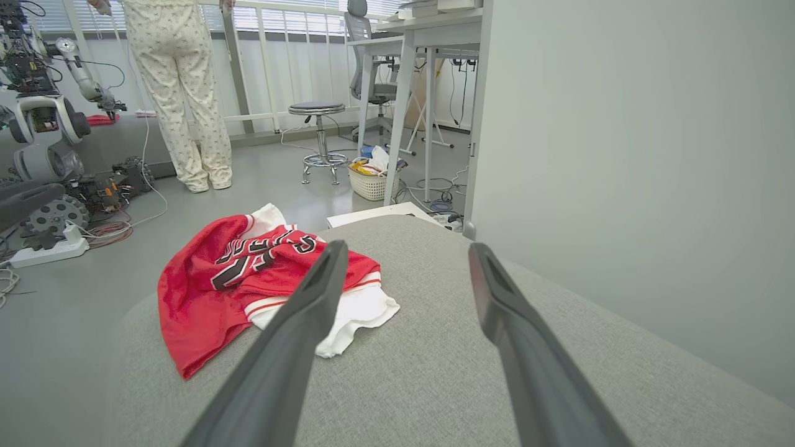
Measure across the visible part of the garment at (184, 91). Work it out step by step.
True size ≈ 29.4 cm
Endpoints: (151, 98), (214, 86)
Apparent size = √((214 - 151)² + (98 - 86)²) = 64 px
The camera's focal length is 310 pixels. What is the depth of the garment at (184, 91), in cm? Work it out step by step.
Distance = focal length · true size / apparent size = 310 · 29.4 / 64 = 142.4 cm
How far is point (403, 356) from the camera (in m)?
0.296
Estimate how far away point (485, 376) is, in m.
0.272
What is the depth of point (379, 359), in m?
0.295
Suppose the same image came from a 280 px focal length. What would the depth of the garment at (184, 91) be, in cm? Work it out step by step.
Distance = focal length · true size / apparent size = 280 · 29.4 / 64 = 128.6 cm
